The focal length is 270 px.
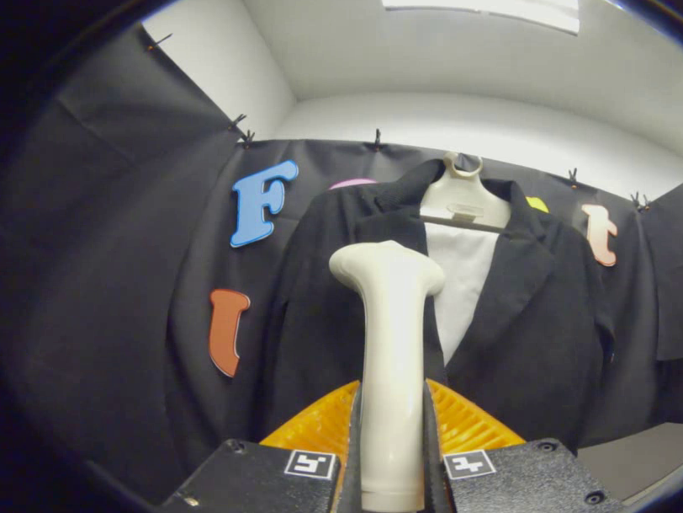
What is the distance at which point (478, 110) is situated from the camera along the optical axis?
133.1 centimetres

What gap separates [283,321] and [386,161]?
84.7 cm

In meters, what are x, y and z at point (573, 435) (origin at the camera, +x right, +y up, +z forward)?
(0.234, -0.223, 0.139)

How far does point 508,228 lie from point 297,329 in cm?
26.8

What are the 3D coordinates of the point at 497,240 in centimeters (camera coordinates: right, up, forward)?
(17.0, 2.3, 26.3)

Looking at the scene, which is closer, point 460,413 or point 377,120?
point 460,413

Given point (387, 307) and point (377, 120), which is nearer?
point (387, 307)

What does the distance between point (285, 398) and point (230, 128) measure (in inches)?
43.86

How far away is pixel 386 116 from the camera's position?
1.520 metres

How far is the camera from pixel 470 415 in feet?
0.273

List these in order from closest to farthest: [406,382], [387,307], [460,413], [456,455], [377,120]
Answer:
[456,455]
[460,413]
[406,382]
[387,307]
[377,120]

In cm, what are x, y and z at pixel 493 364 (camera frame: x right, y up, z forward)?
(13.4, -11.3, 19.9)

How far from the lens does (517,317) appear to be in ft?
0.706

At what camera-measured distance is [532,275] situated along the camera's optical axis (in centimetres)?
22.6

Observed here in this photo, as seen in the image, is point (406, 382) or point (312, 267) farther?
point (312, 267)

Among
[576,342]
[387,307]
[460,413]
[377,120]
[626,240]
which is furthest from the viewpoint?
[377,120]

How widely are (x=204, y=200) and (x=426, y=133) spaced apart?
1.199 meters

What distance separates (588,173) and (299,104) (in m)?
2.164

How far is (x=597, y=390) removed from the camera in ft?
0.522

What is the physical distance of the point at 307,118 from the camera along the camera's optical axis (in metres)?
1.777

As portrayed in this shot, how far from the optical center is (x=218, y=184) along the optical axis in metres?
0.906

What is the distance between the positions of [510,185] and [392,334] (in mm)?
327

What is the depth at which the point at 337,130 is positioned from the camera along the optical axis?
1.587 metres
